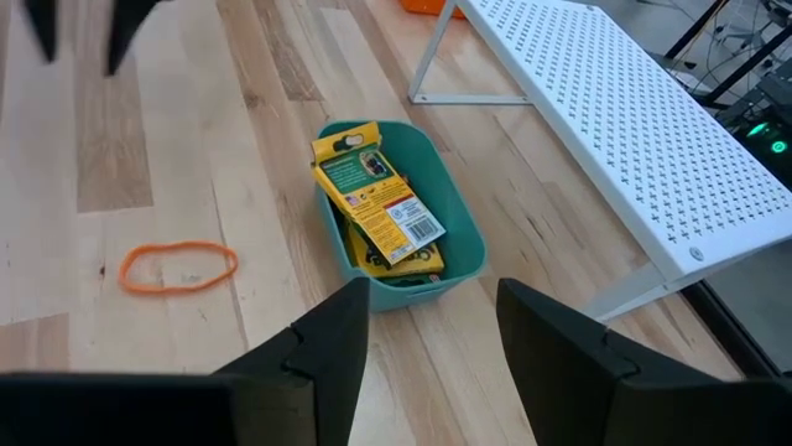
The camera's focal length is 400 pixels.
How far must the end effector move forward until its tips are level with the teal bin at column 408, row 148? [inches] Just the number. 10.6
